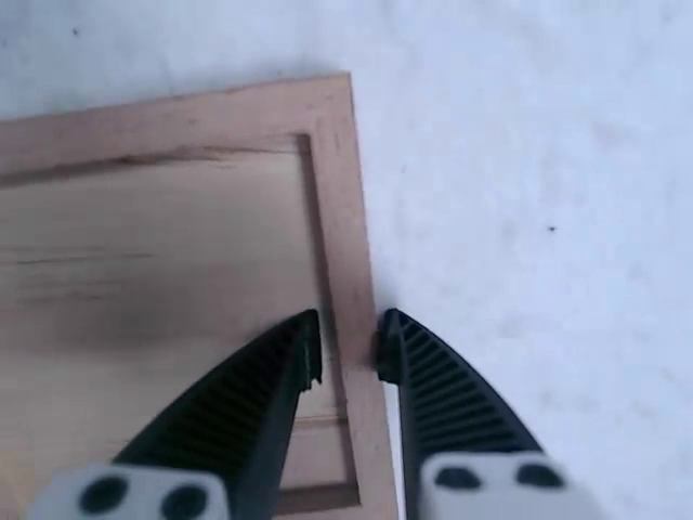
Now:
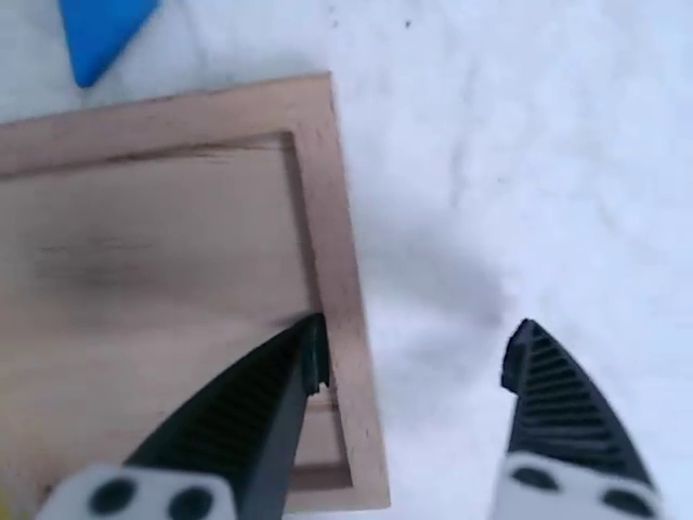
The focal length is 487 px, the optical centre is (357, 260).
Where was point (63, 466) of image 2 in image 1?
out of view
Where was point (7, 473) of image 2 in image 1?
out of view
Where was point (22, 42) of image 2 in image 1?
out of view
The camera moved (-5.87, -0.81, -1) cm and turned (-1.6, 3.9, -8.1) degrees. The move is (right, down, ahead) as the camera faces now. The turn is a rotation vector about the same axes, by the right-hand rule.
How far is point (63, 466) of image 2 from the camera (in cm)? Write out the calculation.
In image 1: out of view, so can't triangulate
Estimated depth ≈ 14.8 cm
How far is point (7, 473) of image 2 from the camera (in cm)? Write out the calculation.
In image 1: out of view, so can't triangulate
Estimated depth ≈ 14.8 cm
